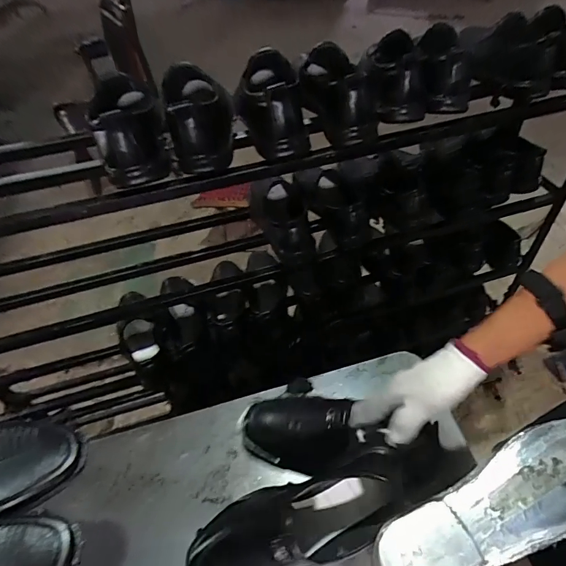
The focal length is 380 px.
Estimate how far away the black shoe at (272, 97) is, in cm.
61.5
